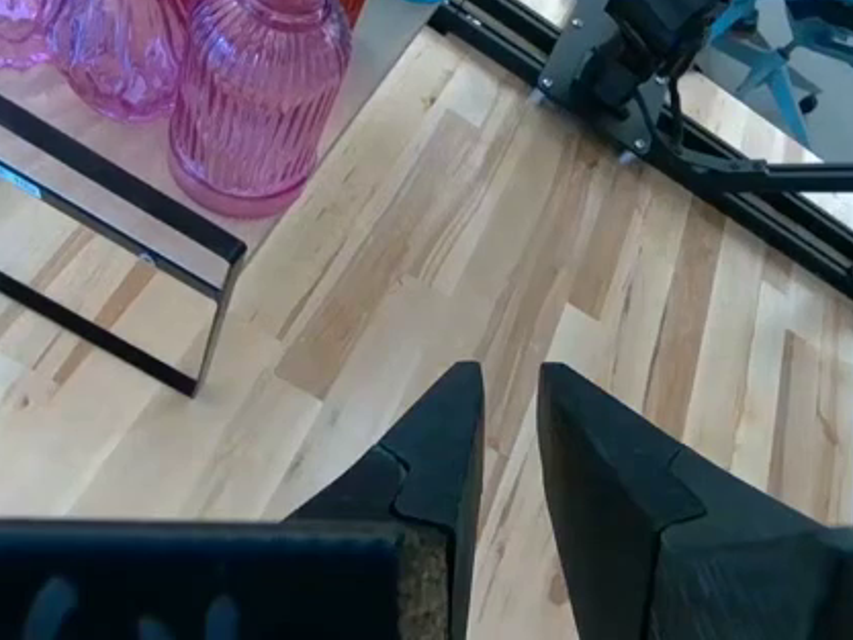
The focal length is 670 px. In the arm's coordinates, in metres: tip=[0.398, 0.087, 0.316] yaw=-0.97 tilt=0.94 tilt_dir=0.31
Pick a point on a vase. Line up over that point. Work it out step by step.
Vase: pixel (271, 27)
Going straight down, the gripper lands at: (262, 587)
Error right in the image: about -0.052 m
Error up in the image: about 0.150 m
Image right, in the arm's axes = (cos(yaw), sin(yaw)) = (cos(-0.97), sin(-0.97)) = (0.565, -0.825)
Image up, in the arm's axes = (-sin(yaw), cos(yaw)) = (0.825, 0.565)
Move = error right * image right + error up * image up = -0.052 * (0.565, -0.825) + 0.150 * (0.825, 0.565) = (0.094, 0.128) m
Goal = tip + move = (0.398, 0.087) + (0.094, 0.128) = (0.492, 0.215) m
Length of the move = sqrt(0.094^2 + 0.128^2) = 0.159 m
Lined up already (within 0.02 m)? 0.159 >= 0.02, so no
